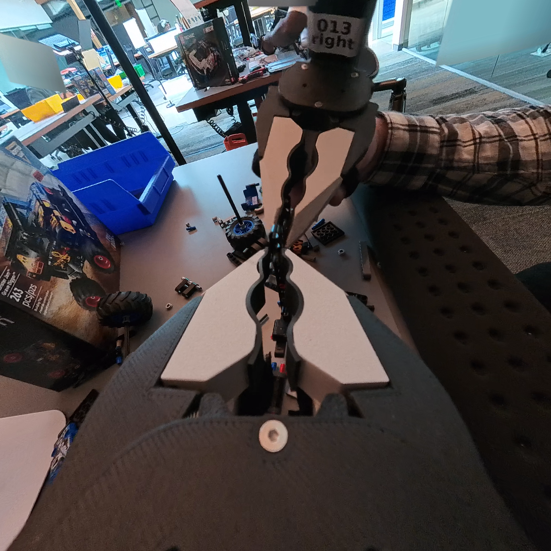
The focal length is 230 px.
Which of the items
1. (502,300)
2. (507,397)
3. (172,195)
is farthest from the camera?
(172,195)

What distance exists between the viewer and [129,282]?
0.35 m

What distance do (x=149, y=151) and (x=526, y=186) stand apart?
0.64m

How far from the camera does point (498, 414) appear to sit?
0.14 m

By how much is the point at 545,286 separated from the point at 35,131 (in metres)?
2.69

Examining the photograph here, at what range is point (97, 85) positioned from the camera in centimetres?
216.5

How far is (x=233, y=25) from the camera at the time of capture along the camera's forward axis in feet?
10.54

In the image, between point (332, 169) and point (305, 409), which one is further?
point (305, 409)

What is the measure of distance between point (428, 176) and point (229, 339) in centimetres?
31.1

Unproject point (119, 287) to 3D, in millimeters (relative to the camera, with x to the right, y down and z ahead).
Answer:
(-238, 18, 353)

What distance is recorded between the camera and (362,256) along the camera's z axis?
10.39 inches

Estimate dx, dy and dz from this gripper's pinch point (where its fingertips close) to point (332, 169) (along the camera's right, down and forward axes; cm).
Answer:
(4.0, -6.0, 1.2)

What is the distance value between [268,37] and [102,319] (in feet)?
6.36

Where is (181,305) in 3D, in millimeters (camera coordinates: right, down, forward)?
(-121, 39, 298)

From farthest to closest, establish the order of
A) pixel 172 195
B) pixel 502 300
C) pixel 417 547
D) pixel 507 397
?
pixel 172 195, pixel 502 300, pixel 507 397, pixel 417 547

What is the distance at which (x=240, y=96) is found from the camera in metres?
1.35

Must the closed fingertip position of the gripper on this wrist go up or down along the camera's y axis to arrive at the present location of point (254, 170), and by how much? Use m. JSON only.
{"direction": "up", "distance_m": 0.077}

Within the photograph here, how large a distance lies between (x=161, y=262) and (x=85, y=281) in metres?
0.10

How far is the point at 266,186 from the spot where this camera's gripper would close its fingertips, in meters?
0.05

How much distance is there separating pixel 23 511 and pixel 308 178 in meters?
0.35

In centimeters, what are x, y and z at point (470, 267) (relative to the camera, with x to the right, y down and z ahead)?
(17.5, -0.7, 20.7)

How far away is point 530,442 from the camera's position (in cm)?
13.1

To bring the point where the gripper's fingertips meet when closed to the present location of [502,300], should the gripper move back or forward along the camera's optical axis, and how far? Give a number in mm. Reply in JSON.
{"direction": "forward", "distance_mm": 32}

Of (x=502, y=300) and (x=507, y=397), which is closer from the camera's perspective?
(x=507, y=397)

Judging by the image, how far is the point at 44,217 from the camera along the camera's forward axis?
275mm

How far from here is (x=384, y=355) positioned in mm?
71

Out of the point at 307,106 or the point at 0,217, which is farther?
the point at 0,217
